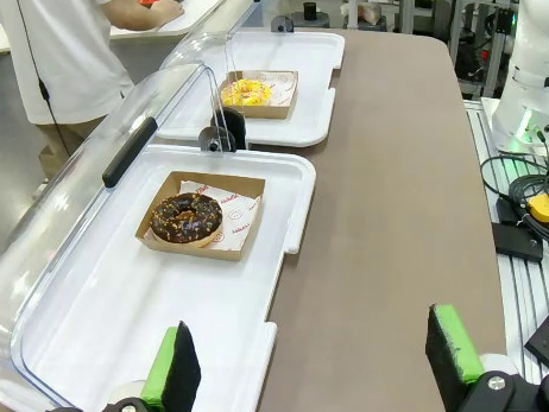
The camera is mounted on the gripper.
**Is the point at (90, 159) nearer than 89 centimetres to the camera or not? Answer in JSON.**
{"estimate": true}

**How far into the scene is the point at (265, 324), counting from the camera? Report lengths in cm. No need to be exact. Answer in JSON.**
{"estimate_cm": 43}

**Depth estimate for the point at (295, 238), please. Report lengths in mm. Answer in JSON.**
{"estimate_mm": 513}

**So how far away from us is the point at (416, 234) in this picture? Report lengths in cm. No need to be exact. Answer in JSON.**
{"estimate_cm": 54}

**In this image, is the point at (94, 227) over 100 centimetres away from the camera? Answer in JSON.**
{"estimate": false}

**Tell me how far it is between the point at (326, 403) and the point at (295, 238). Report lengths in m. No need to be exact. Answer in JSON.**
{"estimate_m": 0.20}

